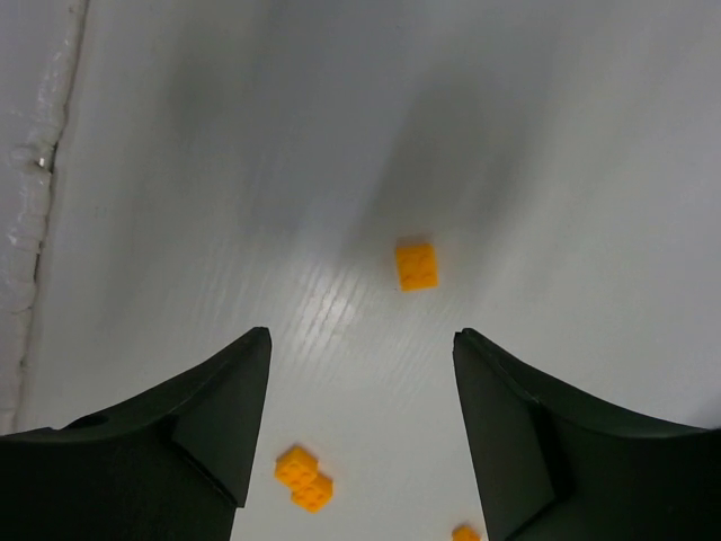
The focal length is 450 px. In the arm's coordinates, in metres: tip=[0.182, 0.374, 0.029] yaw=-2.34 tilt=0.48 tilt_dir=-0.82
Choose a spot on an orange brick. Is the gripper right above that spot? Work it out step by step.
Orange brick: at (417, 266)
Spot straight below the gripper: (358, 285)
Error right in the image: about 0.024 m
Error up in the image: about 0.010 m
Image right, in the arm's axes = (cos(yaw), sin(yaw)) = (cos(-2.34), sin(-2.34)) = (-0.696, -0.718)
Image up, in the arm's axes = (-sin(yaw), cos(yaw)) = (0.718, -0.696)
Move = error right * image right + error up * image up = 0.024 * (-0.696, -0.718) + 0.010 * (0.718, -0.696) = (-0.010, -0.024) m
New position = tip + move = (0.182, 0.374) + (-0.010, -0.024) = (0.172, 0.350) m
Distance to move = sqrt((-0.010)^2 + (-0.024)^2) = 0.026 m
Lined up (within 0.02 m)? 0.026 >= 0.02, so no
